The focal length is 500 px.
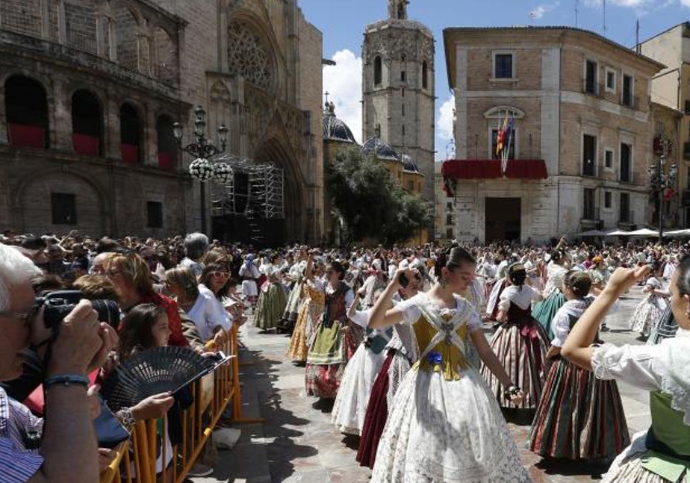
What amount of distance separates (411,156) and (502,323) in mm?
55942

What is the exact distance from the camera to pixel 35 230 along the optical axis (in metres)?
19.9

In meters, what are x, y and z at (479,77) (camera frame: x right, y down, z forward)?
(8.04, -9.73, 29.96)

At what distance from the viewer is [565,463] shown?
4356mm

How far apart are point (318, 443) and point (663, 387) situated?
3.77m

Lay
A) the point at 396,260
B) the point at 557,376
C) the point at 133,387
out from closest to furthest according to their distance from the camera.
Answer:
the point at 133,387 < the point at 557,376 < the point at 396,260

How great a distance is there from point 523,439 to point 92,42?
2732 cm

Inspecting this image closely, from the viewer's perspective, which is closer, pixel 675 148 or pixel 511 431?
pixel 511 431

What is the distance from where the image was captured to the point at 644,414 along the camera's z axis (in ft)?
17.8

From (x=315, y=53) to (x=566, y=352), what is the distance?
128ft

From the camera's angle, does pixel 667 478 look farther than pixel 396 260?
No

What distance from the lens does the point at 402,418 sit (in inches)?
122

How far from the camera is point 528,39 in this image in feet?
96.4

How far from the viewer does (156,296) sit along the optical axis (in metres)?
3.91

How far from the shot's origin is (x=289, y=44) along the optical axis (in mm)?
35480

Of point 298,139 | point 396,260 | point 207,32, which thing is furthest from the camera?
point 298,139

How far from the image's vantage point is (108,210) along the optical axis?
865 inches

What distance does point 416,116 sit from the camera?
60.2 metres

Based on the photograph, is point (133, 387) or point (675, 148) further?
point (675, 148)

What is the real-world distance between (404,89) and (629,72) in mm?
29892

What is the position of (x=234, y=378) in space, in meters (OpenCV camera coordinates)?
(-1.24, 1.56, 5.70)

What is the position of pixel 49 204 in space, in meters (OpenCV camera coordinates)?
(-11.36, -1.38, 20.25)

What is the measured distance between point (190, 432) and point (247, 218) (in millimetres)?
24684
